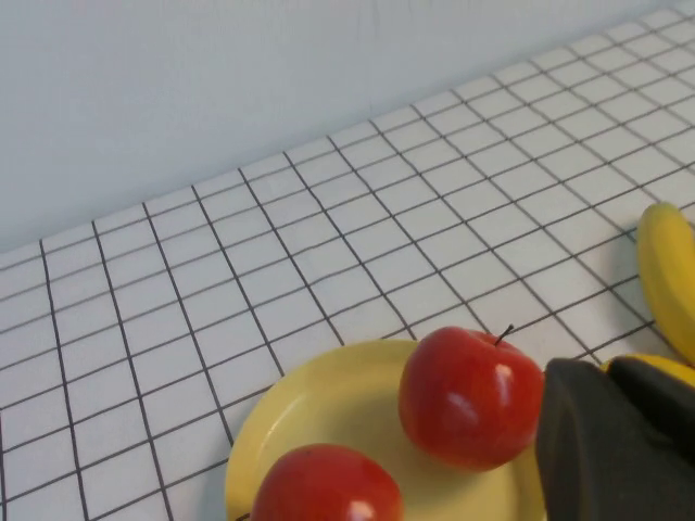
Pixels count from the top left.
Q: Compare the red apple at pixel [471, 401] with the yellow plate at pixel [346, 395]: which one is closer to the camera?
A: red apple
